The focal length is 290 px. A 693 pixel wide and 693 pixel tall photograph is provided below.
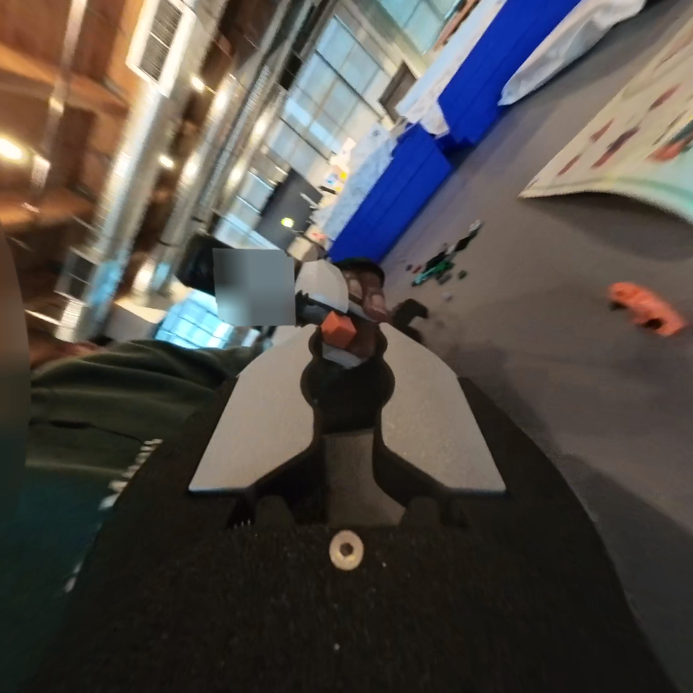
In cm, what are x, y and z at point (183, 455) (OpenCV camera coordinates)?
(-3.9, 2.6, 6.9)

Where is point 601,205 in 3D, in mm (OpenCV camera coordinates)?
(185, -102, 211)

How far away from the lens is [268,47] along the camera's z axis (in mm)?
4402

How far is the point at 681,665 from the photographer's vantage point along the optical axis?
0.089 metres

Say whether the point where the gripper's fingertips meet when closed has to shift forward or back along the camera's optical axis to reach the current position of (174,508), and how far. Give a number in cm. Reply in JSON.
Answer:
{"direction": "back", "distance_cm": 8.5}

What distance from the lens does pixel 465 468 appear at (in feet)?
0.219

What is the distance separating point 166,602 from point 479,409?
0.078 metres

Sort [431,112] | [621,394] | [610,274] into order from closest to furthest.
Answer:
1. [621,394]
2. [610,274]
3. [431,112]

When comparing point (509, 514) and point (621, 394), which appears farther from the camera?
point (621, 394)

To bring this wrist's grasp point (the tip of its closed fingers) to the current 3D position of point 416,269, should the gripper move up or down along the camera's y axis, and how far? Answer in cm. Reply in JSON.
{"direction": "up", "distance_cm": 10.5}

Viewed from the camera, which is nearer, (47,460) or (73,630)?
(73,630)

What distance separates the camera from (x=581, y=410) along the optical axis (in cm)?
14.9

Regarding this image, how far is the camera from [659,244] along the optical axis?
16.2cm

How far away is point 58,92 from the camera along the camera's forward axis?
235.5cm

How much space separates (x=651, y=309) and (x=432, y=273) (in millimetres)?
256

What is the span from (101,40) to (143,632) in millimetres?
4799

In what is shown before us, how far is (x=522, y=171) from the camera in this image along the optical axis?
33.1 cm

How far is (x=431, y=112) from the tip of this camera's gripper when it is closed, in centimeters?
68.3

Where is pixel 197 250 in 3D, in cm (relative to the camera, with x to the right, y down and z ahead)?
(-11.4, -7.4, 22.4)

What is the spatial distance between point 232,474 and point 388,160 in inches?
28.69

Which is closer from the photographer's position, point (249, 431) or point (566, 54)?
point (249, 431)

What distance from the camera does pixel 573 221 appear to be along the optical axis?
224 mm

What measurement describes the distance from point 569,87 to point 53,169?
4.703 m

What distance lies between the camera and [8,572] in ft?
0.525

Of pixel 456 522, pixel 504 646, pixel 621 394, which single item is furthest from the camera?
pixel 621 394

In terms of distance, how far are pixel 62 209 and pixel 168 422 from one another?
170.54 inches

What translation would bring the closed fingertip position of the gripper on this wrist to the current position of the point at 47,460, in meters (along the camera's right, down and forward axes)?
(-0.224, 0.094, 0.073)
